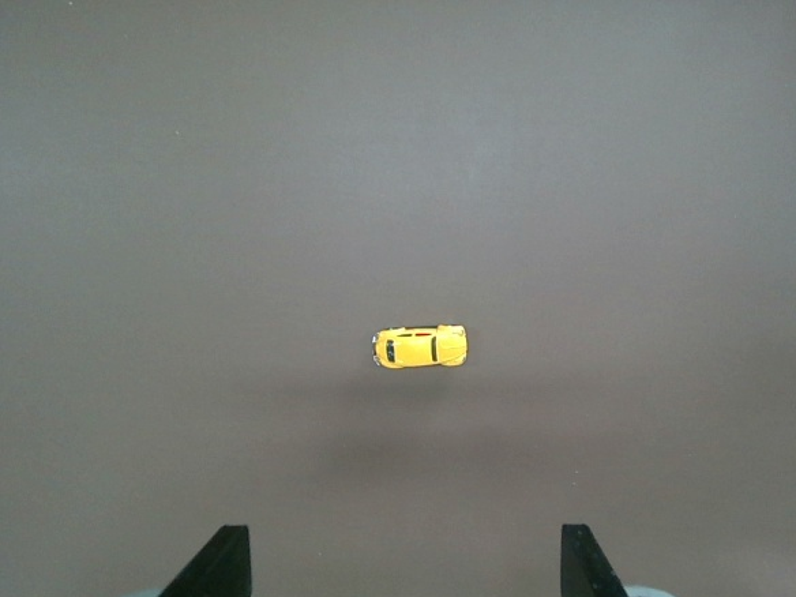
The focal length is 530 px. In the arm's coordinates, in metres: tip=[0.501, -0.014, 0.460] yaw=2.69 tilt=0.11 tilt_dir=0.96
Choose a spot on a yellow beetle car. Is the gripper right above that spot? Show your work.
Yellow beetle car: at (438, 344)
Spot straight below the gripper: (438, 309)
Offset right in the picture ≈ 0.000 m
Offset up in the picture ≈ -0.036 m
Picture right, in the arm's axes = (cos(yaw), sin(yaw)) = (cos(2.69), sin(2.69)) = (-0.900, 0.436)
Picture up, in the arm's axes = (-sin(yaw), cos(yaw)) = (-0.436, -0.900)
Move = offset right × picture right + offset up × picture up = 0.000 × (-0.900, 0.436) + (-0.036) × (-0.436, -0.900) = (0.016, 0.032) m
New position = tip + move = (0.501, -0.014) + (0.016, 0.032) = (0.517, 0.018) m
Distance to move = √(0.016² + 0.032²) = 0.036 m
Lined up (within 0.02 m)? 0.036 ≥ 0.02, so no
